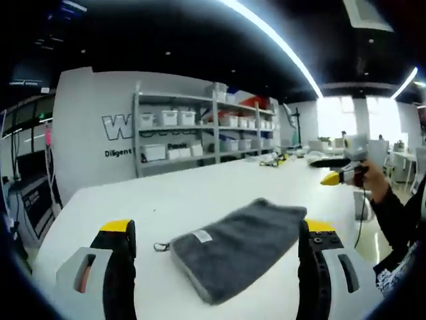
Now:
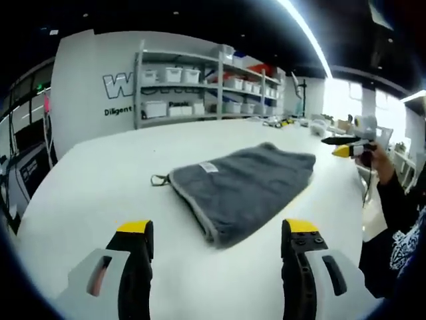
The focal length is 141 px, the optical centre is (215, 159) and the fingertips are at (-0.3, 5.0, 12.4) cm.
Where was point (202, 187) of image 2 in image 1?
[197, 257]
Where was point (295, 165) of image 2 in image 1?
[286, 221]
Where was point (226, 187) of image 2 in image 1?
[218, 256]
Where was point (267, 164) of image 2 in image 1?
[258, 225]
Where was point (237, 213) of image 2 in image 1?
[226, 282]
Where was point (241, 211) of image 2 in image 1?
[230, 278]
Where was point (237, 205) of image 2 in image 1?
[226, 274]
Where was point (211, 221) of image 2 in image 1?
[205, 288]
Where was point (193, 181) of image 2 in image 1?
[189, 251]
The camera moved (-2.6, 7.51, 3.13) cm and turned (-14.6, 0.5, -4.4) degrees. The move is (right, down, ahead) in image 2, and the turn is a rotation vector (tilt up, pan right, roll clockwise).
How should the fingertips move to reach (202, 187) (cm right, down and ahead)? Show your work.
Match in image 1: (197, 257)
Lens distortion: too large to triangulate
Estimated depth ≈ 22.0 cm
Right of the camera = (x − centre x) × depth ÷ focal length = (202 − 215) × 22.0 ÷ 141 = -2.0 cm
Down from the camera = (y − centre y) × depth ÷ focal length = (187 − 159) × 22.0 ÷ 141 = 4.4 cm
Offset = (right, down, depth) − fingertips = (-2.0, 4.4, 22.0) − (-0.3, 5.0, 12.4) = (-1.7, -0.6, 9.6) cm
Between the fingers? no
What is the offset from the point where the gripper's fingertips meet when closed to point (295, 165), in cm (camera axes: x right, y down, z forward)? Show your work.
Match in image 1: (286, 221)
Lens distortion: too large to triangulate
Estimated depth ≈ 30.0 cm
Right of the camera ≈ 19.4 cm
Down from the camera ≈ 1.6 cm
Offset = (right, down, depth) − fingertips = (19.4, 1.6, 30.0) − (-0.3, 5.0, 12.4) = (19.7, -3.4, 17.6) cm
Between the fingers? no
